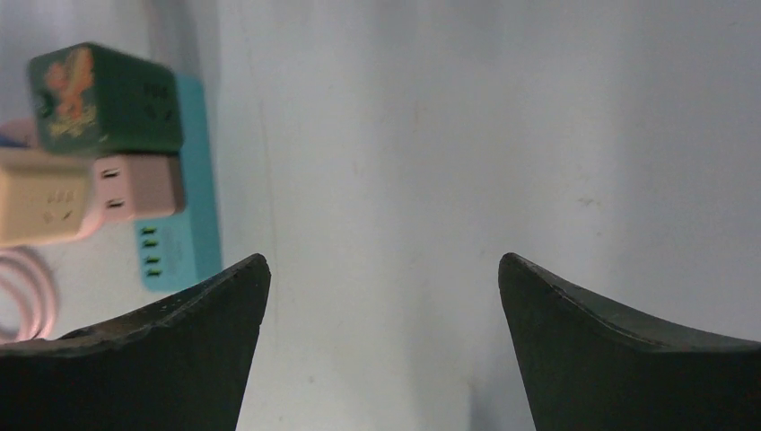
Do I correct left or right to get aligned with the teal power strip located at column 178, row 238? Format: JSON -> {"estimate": "left"}
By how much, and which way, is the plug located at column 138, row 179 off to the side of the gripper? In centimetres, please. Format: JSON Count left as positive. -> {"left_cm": 14.8}
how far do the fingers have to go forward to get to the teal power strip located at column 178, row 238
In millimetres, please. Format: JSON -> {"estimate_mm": 81}
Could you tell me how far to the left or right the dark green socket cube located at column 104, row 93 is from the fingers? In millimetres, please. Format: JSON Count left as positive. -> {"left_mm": 152}
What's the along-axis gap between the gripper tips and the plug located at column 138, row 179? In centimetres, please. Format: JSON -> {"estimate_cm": 8.4}
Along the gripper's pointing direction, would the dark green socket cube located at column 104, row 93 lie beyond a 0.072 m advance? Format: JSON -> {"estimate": true}
